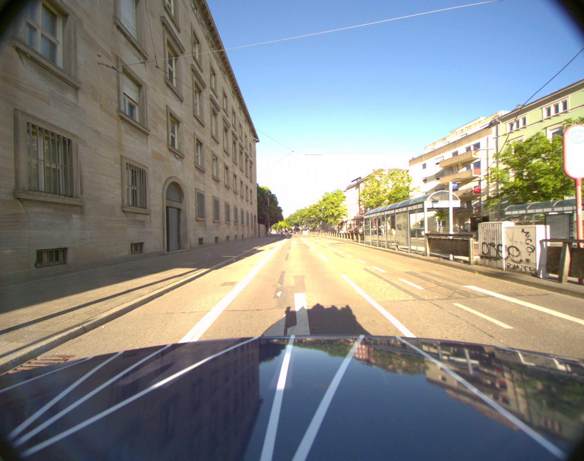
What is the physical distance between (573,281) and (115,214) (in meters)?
14.4

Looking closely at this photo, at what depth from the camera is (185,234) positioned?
14.1 m

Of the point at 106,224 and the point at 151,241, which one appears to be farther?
the point at 151,241

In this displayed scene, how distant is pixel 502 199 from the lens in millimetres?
27762

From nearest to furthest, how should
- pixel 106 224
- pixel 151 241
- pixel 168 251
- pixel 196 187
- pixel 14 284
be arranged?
1. pixel 14 284
2. pixel 106 224
3. pixel 151 241
4. pixel 168 251
5. pixel 196 187

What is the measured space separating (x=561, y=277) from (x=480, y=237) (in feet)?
7.20

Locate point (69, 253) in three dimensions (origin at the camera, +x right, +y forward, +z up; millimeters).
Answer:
(-7415, 6809, -678)

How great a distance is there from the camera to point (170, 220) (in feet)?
41.5

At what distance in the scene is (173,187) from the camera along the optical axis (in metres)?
13.1

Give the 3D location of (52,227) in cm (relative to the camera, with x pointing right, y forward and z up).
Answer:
(-743, 633, 16)

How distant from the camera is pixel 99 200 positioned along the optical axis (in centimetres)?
788

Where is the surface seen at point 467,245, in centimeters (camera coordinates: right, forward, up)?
(611, 719, -43)

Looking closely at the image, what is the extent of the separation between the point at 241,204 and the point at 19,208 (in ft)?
77.4

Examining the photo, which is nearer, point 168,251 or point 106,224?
point 106,224

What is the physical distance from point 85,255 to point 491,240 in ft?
44.6

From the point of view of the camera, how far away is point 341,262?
10213 mm

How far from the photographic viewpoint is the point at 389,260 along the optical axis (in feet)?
32.9

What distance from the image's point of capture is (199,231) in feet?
52.4

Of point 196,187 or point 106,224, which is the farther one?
point 196,187

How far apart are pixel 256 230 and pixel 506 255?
1475 inches

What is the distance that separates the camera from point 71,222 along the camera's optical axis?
271 inches

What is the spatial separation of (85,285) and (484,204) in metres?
41.8

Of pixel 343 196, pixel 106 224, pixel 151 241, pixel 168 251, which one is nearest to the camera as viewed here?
pixel 106 224
